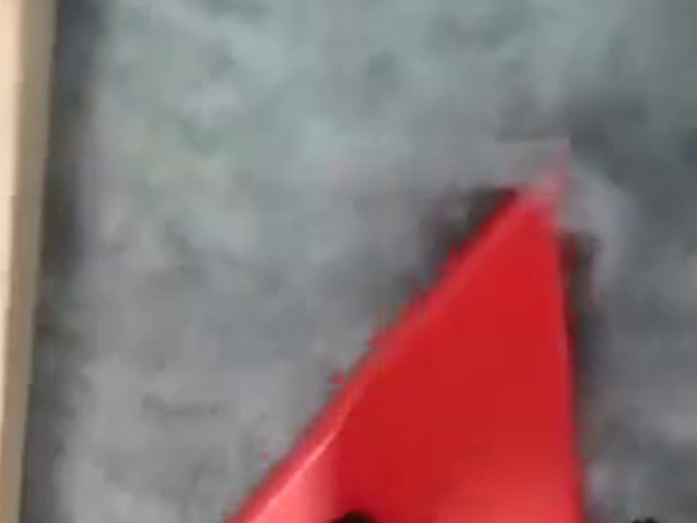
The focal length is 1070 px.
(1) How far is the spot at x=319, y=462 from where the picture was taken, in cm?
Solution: 12.0 cm.
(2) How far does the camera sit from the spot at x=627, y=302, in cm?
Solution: 11.1 cm.
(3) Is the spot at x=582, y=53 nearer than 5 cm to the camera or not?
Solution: No.
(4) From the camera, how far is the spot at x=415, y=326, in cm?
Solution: 11.1 cm.
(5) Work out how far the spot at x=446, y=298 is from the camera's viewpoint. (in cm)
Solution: 10.9 cm.
